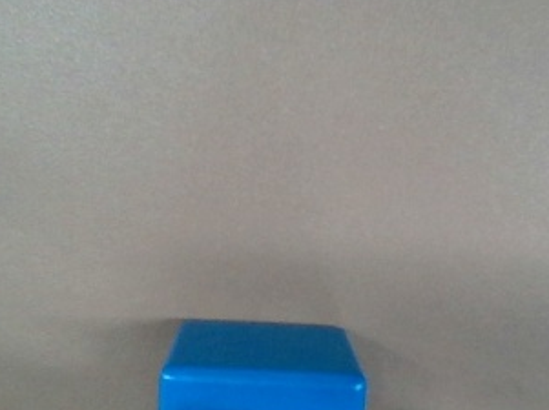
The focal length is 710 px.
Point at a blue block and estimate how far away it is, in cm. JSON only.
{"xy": [232, 374], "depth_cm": 16.9}
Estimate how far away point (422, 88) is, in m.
0.203
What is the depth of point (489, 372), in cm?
22.3
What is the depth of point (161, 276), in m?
0.207
